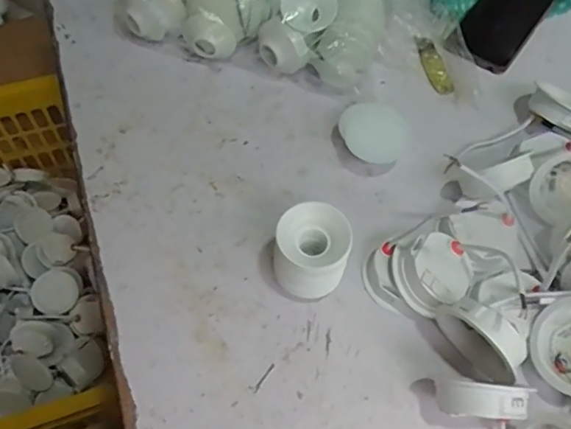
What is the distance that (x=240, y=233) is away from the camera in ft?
1.634

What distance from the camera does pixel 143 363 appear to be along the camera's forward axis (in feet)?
1.420

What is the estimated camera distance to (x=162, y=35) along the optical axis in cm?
58.9

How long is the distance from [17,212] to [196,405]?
756mm

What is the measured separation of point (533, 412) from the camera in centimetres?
38.2

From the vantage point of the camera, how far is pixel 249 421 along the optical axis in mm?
416

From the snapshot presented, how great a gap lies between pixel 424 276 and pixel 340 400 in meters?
0.115

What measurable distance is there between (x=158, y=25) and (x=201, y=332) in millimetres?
324

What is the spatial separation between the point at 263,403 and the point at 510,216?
0.865 feet

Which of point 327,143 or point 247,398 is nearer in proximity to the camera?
point 247,398

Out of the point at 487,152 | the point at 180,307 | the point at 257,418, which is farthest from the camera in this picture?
the point at 487,152

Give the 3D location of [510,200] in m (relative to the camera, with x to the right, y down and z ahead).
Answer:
(0.203, -0.012, 0.500)

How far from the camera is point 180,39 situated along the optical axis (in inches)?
23.48

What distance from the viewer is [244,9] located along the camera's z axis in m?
0.565

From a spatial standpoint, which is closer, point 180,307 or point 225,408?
point 225,408

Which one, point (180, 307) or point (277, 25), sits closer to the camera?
point (180, 307)

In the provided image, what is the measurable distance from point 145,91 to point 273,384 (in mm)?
334

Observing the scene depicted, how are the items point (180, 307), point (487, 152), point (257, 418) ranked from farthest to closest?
point (487, 152), point (180, 307), point (257, 418)

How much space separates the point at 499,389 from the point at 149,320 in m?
0.270

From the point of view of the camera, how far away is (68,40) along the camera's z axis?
614 millimetres

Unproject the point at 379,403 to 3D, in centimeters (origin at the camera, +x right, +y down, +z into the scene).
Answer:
(7.2, 14.4, 42.3)

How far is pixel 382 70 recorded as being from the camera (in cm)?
60.1

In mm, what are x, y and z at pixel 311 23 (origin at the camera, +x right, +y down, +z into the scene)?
(27, -195, 569)
